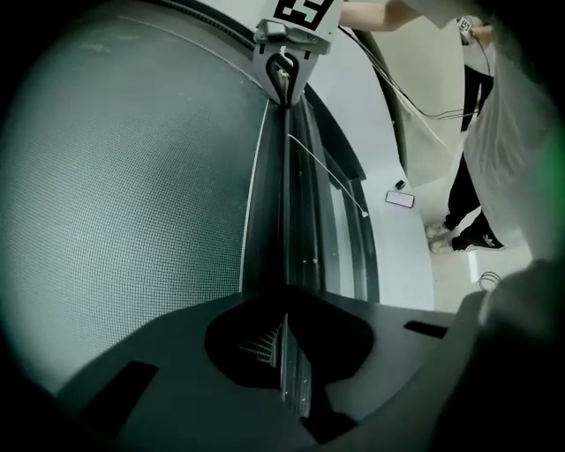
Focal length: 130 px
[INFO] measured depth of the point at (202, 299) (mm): 127
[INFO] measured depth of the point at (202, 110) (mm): 159
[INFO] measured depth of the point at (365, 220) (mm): 751
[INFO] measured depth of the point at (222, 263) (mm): 150
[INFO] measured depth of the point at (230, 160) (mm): 187
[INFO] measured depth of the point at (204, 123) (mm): 161
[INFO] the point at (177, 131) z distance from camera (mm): 129
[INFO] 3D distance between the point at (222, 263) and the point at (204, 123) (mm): 212
